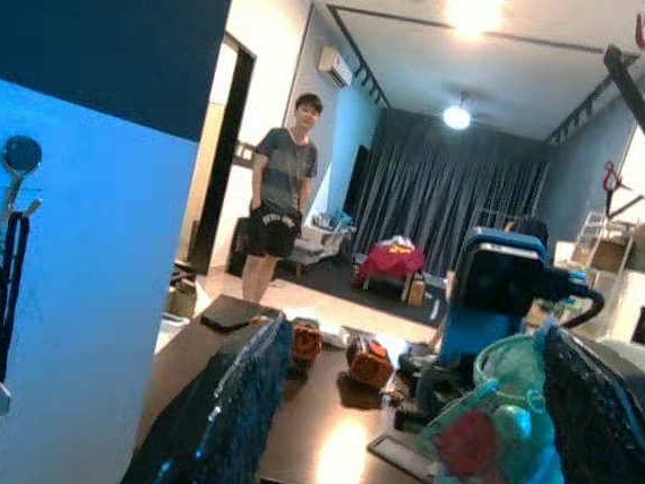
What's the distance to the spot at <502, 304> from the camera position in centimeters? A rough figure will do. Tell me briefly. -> About 26 centimetres.
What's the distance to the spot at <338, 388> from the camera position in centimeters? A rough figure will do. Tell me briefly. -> About 83 centimetres.
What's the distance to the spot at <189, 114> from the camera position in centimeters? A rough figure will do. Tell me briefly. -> About 39 centimetres.
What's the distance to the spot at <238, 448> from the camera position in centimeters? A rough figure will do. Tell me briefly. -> About 8 centimetres.
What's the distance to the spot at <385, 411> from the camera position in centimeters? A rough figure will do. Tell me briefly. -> About 78 centimetres.
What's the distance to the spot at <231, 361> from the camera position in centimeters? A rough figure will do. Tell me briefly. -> About 9 centimetres.
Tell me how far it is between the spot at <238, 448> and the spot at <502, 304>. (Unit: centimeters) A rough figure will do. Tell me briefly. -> approx 22 centimetres
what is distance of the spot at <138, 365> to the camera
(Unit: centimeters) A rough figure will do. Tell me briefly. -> Roughly 40 centimetres from the viewpoint.
